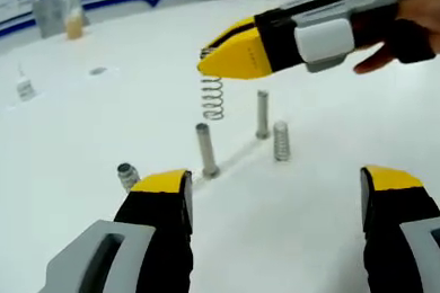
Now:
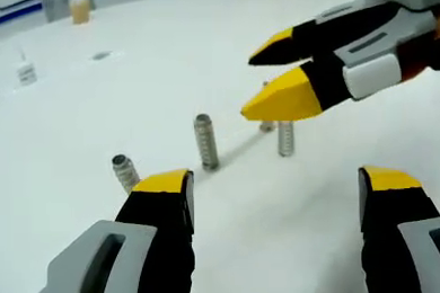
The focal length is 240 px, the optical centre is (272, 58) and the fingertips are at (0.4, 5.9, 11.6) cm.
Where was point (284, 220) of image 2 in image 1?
[283, 223]
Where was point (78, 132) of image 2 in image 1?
[79, 144]
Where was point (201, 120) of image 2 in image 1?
[200, 128]
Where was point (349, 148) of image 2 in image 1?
[346, 150]
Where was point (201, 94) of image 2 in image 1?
[197, 105]
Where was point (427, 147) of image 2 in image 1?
[421, 145]
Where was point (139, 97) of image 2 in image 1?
[137, 110]
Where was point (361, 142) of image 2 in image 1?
[358, 145]
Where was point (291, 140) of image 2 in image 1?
[287, 145]
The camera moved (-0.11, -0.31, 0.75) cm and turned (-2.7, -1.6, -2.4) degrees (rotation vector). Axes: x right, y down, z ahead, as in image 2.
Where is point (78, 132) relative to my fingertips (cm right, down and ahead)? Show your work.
Same point in image 1: (79, 144)
Lens distortion: too large to triangulate
Depth: about 20.6 cm
Right of the camera: about -23.1 cm
Down from the camera: about 8.8 cm
Offset = (right, down, depth) - fingertips = (-23.1, 8.8, 20.6) - (0.4, 5.9, 11.6) = (-23.5, 2.9, 9.0) cm
Would the fingertips close on that exact spot? no
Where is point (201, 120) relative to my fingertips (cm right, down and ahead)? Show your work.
Same point in image 1: (200, 128)
Lens distortion: small
Without the rotation = (200, 128) rotated by (2.7, 1.6, 2.4) degrees = (206, 113)
Shift in y = 113 - 120 = -7 px, too small to triangulate
Depth: about 17.6 cm
Right of the camera: about -5.5 cm
Down from the camera: about 4.8 cm
Offset = (right, down, depth) - fingertips = (-5.5, 4.8, 17.6) - (0.4, 5.9, 11.6) = (-5.9, -1.1, 6.0) cm
Would the fingertips close on that exact spot? no
